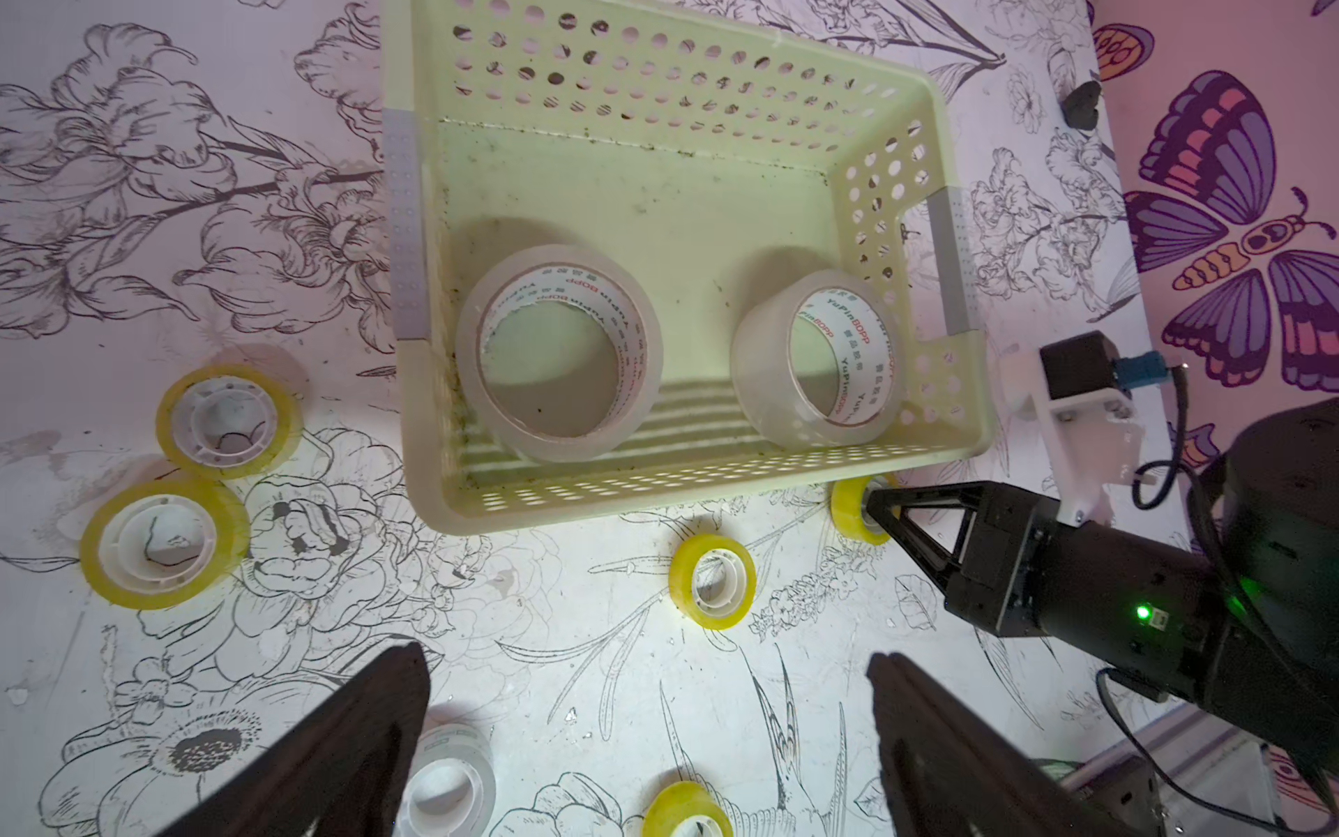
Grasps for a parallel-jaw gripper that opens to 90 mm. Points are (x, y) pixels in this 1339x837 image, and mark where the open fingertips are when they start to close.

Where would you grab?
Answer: [[657, 605], [759, 564]]

